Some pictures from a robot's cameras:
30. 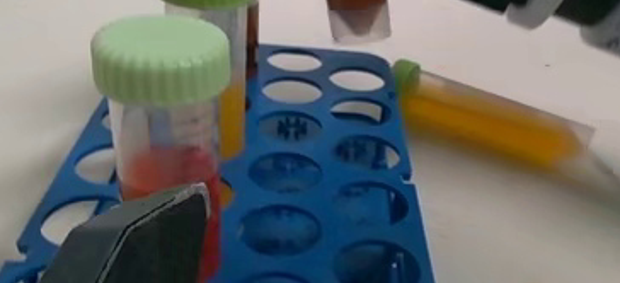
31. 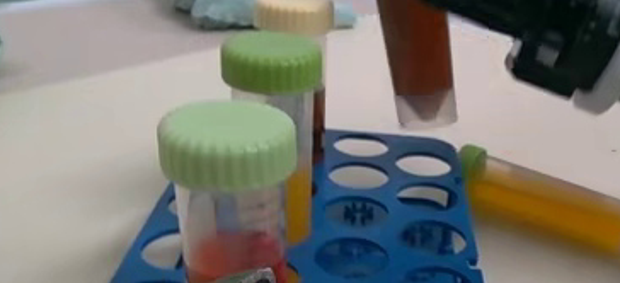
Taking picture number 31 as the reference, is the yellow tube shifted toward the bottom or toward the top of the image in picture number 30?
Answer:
Toward the top
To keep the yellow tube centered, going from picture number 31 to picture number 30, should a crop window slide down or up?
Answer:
Up
